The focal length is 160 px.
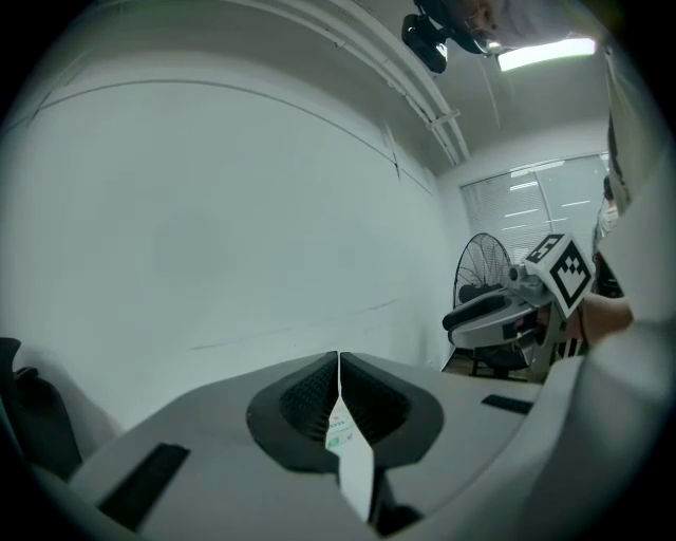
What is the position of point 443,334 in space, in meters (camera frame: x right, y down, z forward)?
(1.118, 0.677, 1.450)

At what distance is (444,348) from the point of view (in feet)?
4.80

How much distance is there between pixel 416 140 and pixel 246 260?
277.0cm

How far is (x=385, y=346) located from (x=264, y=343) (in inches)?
25.36

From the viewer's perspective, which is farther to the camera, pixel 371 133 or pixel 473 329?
pixel 371 133

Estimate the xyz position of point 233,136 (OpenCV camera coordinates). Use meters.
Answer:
(-0.384, -0.497, 0.422)

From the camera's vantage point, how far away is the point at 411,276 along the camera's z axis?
1.07m

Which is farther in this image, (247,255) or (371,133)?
(371,133)

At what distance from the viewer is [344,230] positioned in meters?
0.72

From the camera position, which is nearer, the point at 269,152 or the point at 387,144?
the point at 269,152

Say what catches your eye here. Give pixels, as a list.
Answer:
- pack [338,431]

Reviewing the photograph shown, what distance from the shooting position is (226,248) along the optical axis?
1.362ft

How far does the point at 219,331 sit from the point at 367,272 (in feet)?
2.14

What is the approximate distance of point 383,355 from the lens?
809 millimetres

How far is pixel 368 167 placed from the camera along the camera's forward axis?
90.0 cm

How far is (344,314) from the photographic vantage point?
2.201ft

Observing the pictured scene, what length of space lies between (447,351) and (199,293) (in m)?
2.24

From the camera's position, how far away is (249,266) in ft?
1.50
